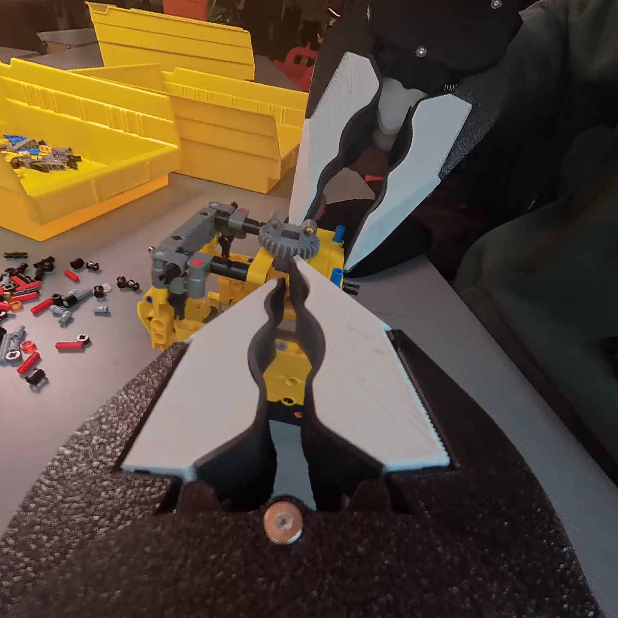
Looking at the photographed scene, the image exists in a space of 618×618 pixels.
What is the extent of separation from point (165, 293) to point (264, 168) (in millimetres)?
348

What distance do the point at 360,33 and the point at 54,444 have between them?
0.27 m

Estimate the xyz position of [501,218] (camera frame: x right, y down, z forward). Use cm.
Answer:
(37.1, -17.7, 67.3)

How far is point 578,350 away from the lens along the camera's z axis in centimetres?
24.1

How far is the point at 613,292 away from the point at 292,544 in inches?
10.81

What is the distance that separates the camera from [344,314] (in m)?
0.11

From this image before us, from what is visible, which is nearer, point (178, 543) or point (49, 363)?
point (178, 543)

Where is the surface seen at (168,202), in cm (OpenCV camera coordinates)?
(-17.5, -13.2, 40.7)

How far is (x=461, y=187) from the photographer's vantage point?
631 millimetres

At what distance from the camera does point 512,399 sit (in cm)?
25.4

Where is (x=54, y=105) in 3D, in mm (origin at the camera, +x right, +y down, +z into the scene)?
(-343, -275, 433)

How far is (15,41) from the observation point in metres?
0.69

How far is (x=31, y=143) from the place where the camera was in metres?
0.45

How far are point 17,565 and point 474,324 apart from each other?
1.094 feet

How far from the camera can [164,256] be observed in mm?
135

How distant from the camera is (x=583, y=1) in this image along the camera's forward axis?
31.2 centimetres

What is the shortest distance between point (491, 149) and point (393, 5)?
0.856ft

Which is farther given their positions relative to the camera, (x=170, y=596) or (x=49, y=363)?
(x=49, y=363)

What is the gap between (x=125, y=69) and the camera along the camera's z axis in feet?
1.62

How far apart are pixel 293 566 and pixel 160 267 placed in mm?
120
